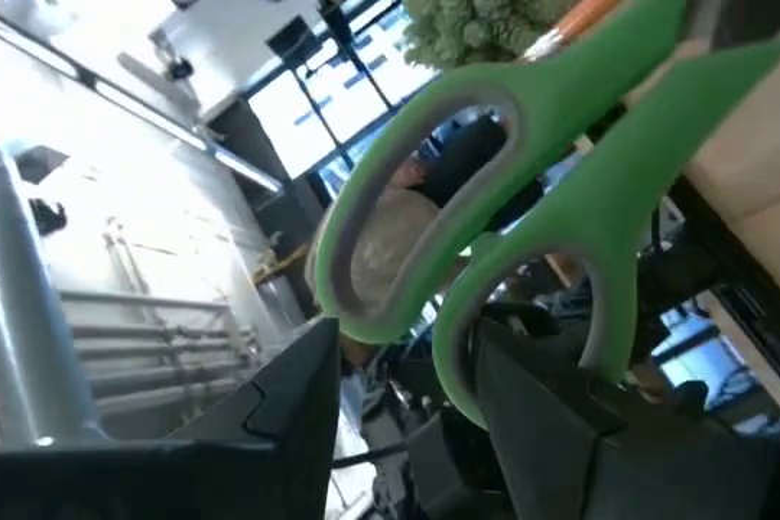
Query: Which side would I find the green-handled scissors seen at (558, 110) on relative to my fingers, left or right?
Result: right
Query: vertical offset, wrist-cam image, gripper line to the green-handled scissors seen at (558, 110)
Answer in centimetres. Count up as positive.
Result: +5.1
